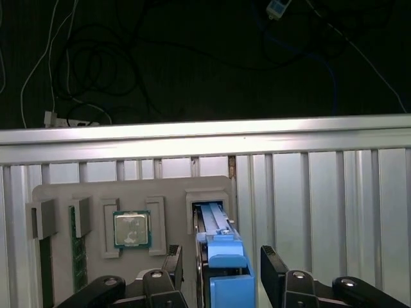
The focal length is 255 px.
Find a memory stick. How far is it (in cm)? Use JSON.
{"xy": [78, 247], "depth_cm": 24.5}
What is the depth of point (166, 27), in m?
1.08
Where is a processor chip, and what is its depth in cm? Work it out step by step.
Pixel: (133, 229)
Edge pixels: (131, 212), (132, 247)
Apparent size = sqrt((132 - 131)^2 + (247 - 212)^2) = 35 px
Physical size ≈ 3.6 cm
Depth = focal length * physical size / apparent size = 255 * 3.6 / 35 = 26.2 cm
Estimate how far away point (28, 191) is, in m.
0.27
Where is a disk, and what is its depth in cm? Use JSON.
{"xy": [218, 239], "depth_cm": 13.2}
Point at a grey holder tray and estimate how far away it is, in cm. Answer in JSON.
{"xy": [128, 189], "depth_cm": 26.3}
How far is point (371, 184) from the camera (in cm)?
28.0
